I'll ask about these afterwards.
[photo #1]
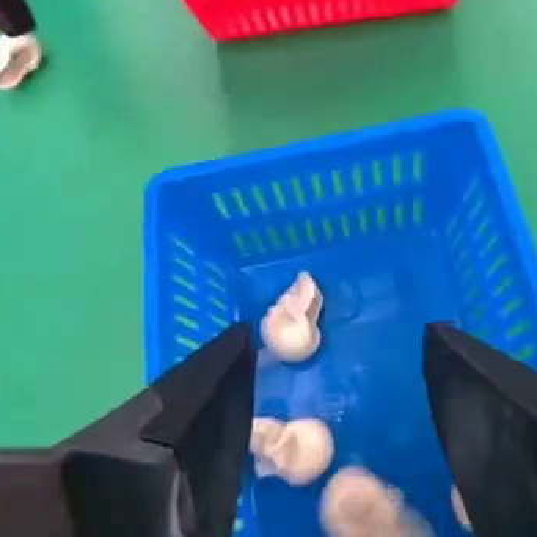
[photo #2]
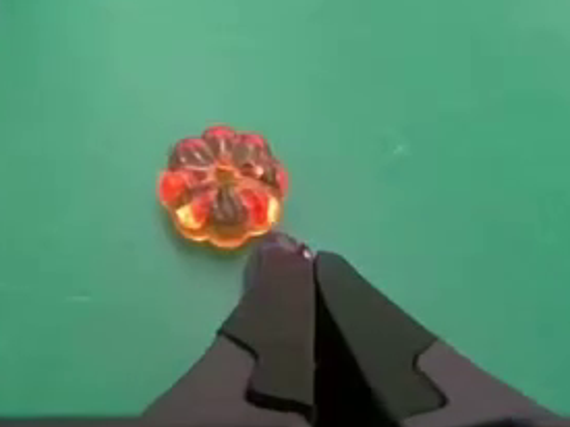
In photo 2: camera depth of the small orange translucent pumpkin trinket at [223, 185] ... 13.3 centimetres
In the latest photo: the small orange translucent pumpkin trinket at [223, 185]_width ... 2.4 centimetres
